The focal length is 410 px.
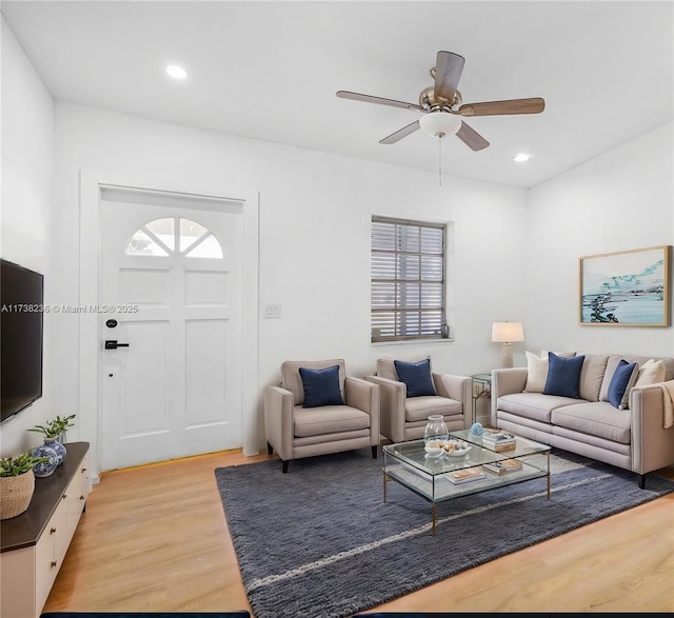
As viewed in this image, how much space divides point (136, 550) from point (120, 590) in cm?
33

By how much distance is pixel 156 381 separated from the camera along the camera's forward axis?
346 centimetres

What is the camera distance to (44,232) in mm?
2830

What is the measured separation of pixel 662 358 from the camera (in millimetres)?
3742

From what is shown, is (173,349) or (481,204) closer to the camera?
(173,349)

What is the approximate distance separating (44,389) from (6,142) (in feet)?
5.15

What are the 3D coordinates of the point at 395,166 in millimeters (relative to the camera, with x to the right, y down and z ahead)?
(620, -1508, 4402)

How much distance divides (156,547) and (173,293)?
1.95 m

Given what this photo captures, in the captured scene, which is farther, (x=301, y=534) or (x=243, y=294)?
(x=243, y=294)

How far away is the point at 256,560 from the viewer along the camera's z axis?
2.09 metres

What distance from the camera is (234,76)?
2.87 metres

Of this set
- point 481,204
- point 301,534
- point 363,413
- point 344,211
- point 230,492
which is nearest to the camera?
point 301,534

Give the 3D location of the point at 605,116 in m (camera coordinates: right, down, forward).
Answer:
(2.35, -1.69, 3.63)

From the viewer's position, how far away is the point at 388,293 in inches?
178

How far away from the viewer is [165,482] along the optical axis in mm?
3078

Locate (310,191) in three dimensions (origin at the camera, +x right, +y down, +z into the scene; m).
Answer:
(-0.26, -1.13, 3.97)

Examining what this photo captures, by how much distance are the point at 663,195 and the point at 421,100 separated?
2.77m

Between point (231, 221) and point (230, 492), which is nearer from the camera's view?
point (230, 492)

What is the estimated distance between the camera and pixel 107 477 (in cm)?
318

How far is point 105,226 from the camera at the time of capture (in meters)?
3.29

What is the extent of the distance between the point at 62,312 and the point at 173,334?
805mm

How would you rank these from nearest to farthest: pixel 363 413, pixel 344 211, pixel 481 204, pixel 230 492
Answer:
pixel 230 492 < pixel 363 413 < pixel 344 211 < pixel 481 204

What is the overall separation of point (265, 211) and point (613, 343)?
3673 millimetres
